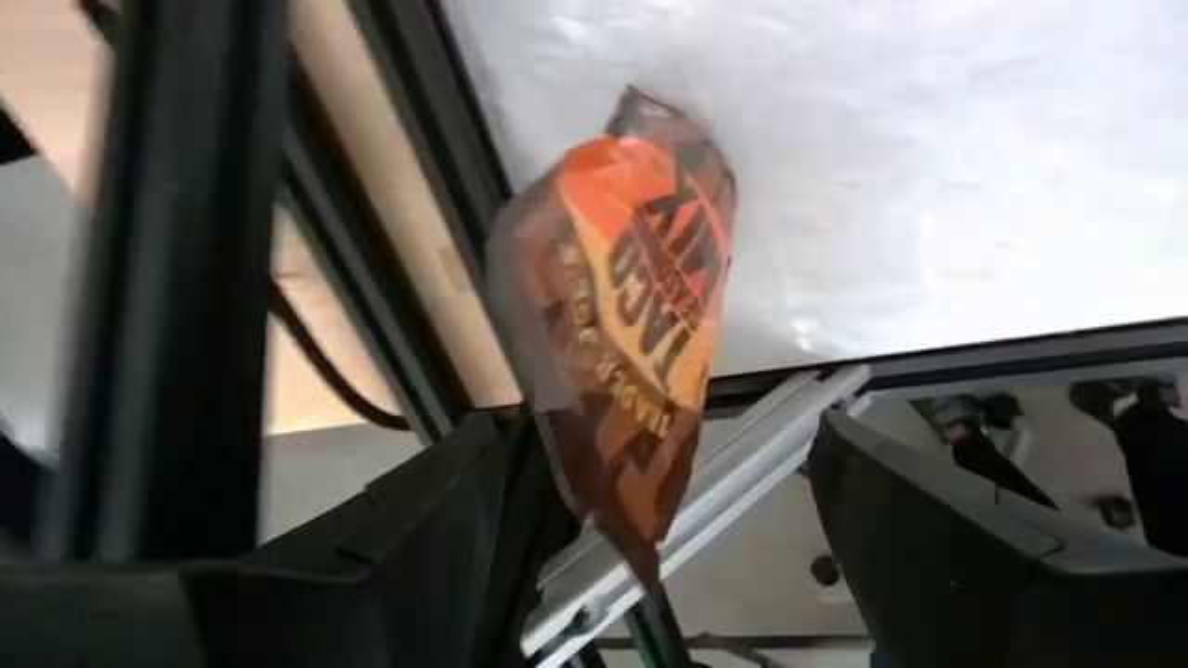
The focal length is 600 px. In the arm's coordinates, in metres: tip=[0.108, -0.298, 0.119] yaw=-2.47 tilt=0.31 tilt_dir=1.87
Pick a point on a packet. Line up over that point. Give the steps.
Packet: pixel (622, 316)
Where the gripper would land: (661, 338)
Offset right in the image ~ -0.008 m
Offset up in the image ~ 0.008 m
Image right, in the arm's axes = (cos(yaw), sin(yaw)) = (cos(-2.47), sin(-2.47)) = (-0.783, -0.622)
Image up, in the arm's axes = (-sin(yaw), cos(yaw)) = (0.622, -0.783)
Move = offset right * image right + offset up * image up = -0.008 * (-0.783, -0.622) + 0.008 * (0.622, -0.783) = (0.011, -0.001) m
Target = tip + move = (0.108, -0.298) + (0.011, -0.001) = (0.119, -0.299) m
Distance to move = sqrt(0.011**2 + (-0.001)**2) = 0.011 m
Already lined up (within 0.02 m)? 0.011 < 0.02, so yes
